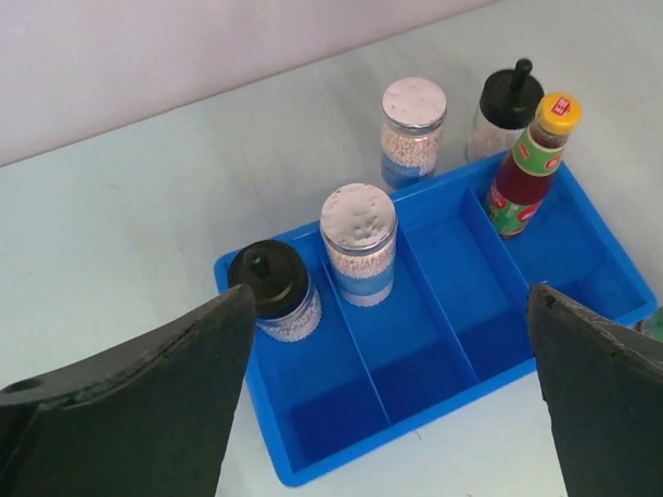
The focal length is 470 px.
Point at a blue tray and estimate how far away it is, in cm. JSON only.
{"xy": [397, 361], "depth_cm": 45.6}
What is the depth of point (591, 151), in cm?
57.4
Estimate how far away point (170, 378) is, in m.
0.090
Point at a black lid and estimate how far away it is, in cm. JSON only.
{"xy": [512, 90], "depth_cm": 46.3}
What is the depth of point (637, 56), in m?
0.642
